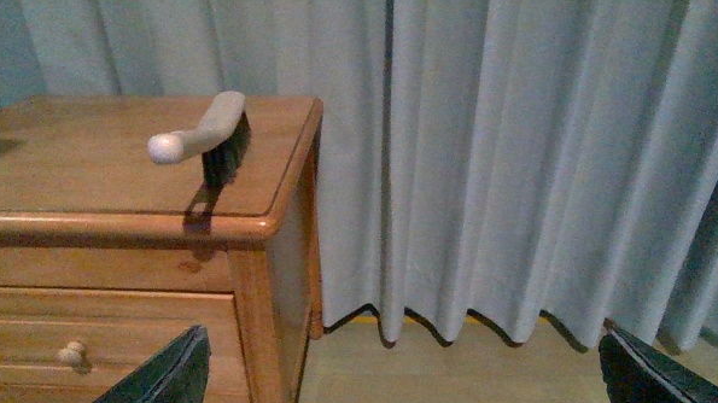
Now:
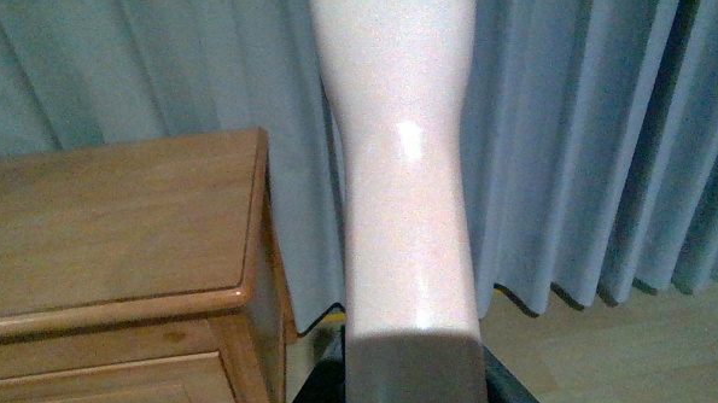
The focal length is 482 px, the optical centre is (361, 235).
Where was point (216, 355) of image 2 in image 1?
[230, 298]
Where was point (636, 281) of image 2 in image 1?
[705, 330]
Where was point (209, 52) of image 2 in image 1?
[277, 11]
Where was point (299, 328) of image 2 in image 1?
[326, 322]
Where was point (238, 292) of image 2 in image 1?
[263, 222]
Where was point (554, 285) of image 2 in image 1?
[609, 321]
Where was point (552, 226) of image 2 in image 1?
[614, 248]
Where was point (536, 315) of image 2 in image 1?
[585, 350]
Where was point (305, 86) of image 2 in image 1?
[369, 59]
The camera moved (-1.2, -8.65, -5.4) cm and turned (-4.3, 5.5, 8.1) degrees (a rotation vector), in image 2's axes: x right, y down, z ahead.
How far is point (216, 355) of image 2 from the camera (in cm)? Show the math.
Match in image 1: (230, 298)
Lens distortion: small
With the camera's turn undone = (230, 298) rotated by (4.3, -5.5, -8.1) degrees = (188, 284)
Shift in y = 284 - 355 = -71 px
Pixels from centre = 284 - 235 = 49 px
Depth = (focal length · move down - pixels from centre · move ahead) / shift = (482 · (-8.65) - 49 · (-5.4)) / (-71) = (-4169.3 - (-264.6)) / (-71) = -3904.7 / (-71) = 55.0 cm
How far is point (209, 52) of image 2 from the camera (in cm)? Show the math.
Match in image 1: (277, 11)
Lens distortion: small
With the camera's turn undone = (277, 11) rotated by (4.3, -5.5, -8.1) degrees = (188, -22)
Shift in y = -22 - 52 = -74 px
Pixels from centre = -22 - 235 = -257 px
Depth = (focal length · move down - pixels from centre · move ahead) / shift = (482 · (-8.65) - (-257) · (-5.4)) / (-74) = (-4169.3 - 1387.8) / (-74) = -5557.1 / (-74) = 75.1 cm
